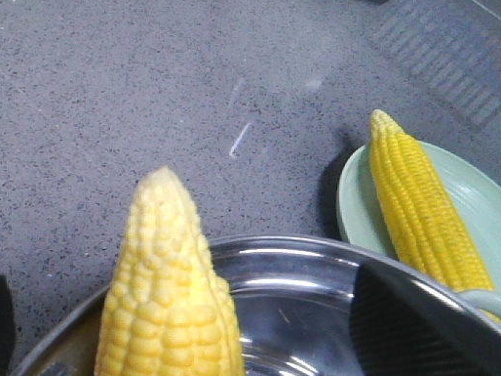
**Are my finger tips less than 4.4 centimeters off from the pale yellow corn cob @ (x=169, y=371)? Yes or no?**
Yes.

